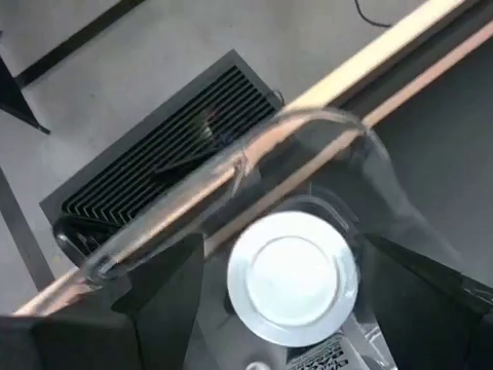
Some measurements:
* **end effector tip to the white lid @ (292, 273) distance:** 2 centimetres
